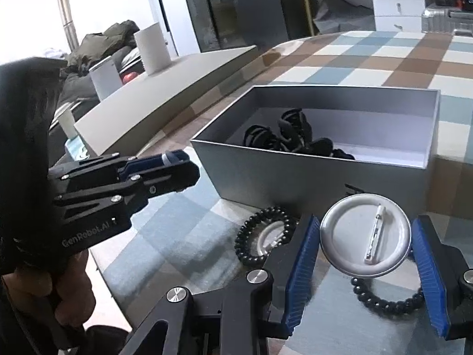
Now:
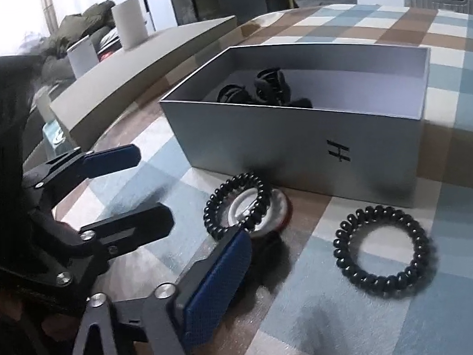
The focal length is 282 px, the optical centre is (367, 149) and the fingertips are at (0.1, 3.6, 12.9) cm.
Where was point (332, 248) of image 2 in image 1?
[350, 277]
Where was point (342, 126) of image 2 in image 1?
[358, 172]
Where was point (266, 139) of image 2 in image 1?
[290, 180]
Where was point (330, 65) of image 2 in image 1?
[349, 105]
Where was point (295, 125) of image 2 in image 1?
[316, 171]
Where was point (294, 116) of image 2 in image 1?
[316, 164]
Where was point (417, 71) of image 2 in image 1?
[428, 112]
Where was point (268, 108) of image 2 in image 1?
[293, 156]
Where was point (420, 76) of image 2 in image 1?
[431, 117]
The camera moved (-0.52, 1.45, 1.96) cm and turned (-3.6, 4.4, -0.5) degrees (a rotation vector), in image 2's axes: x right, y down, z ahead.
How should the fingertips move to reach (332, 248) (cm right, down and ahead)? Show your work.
Match in image 1: (350, 277)
Lens distortion: too large to triangulate
Depth ≈ 14.9 cm
Right of the camera ≈ -1.9 cm
Down from the camera ≈ 5.5 cm
From the fingertips = (right, down, depth) − fingertips = (-1.9, 5.5, 14.9) − (0.1, 3.6, 12.9) = (-2.0, 1.9, 2.0) cm
Between the fingers? no
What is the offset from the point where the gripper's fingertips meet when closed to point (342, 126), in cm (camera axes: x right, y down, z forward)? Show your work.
Match in image 1: (358, 172)
Lens distortion: small
Without the rotation = (358, 172) rotated by (3.6, -4.4, 0.5) degrees = (336, 154)
Parallax in y = 154 − 126 = 28 px
Pixels from centre = 154 − 149 = 5 px
Depth = (focal length × move down − pixels from centre × move ahead) ÷ parallax = (282 × 1.45 − 5 × 1.96) ÷ 28 = (408.9 − 9.8) ÷ 28 = 399.1 ÷ 28 = 14.3 cm
Right of the camera = (x − centre x) × depth ÷ focal length = (342 − 367) × 14.3 ÷ 282 = -1.3 cm
Down from the camera = (y − centre y) × depth ÷ focal length = (126 − 149) × 14.3 ÷ 282 = -1.2 cm
From the fingertips = (right, down, depth) − fingertips = (-1.3, -1.2, 14.3) − (0.1, 3.6, 12.9) = (-1.4, -4.8, 1.4) cm
Between the fingers? no
